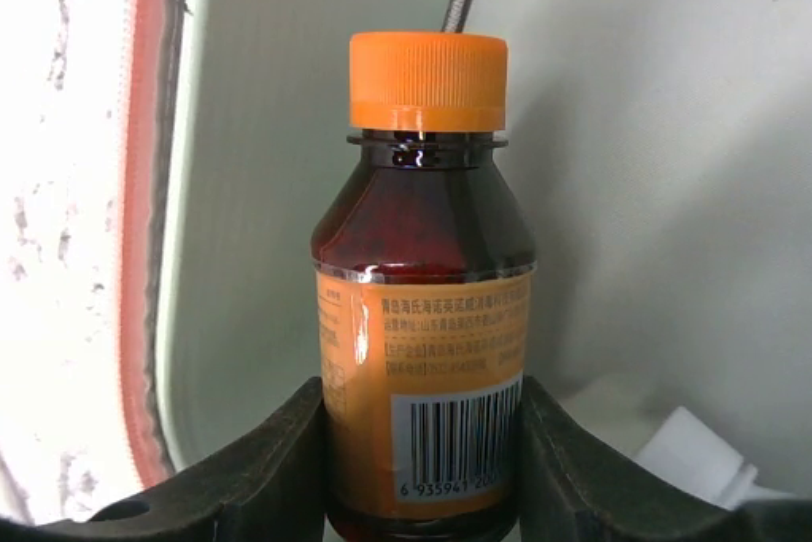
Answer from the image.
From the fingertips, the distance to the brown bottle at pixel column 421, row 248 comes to 54 millimetres.
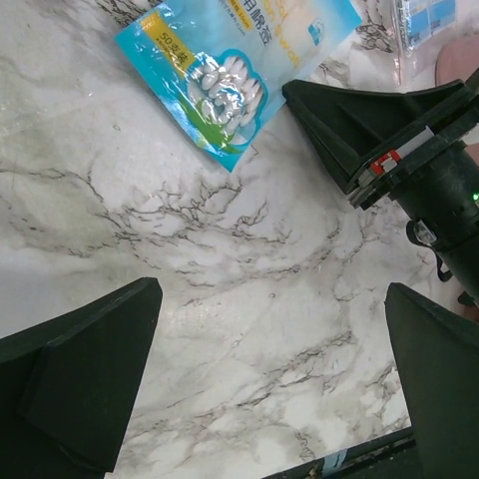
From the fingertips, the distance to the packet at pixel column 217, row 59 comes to 154 millimetres.
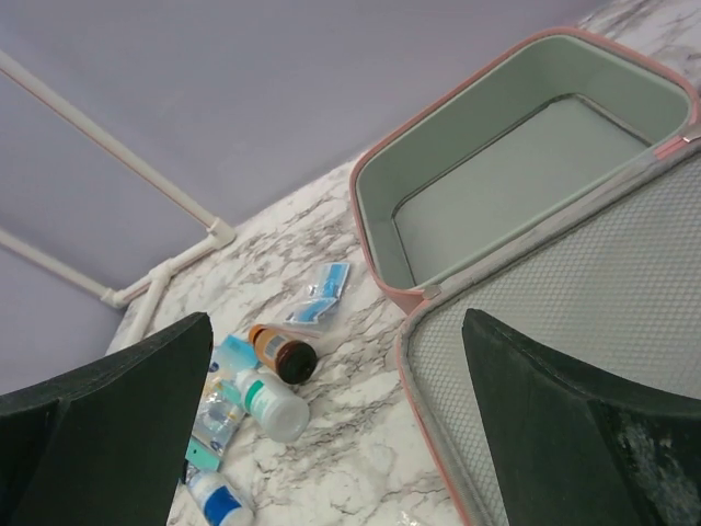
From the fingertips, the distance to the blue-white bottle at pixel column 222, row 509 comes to 325 millimetres.
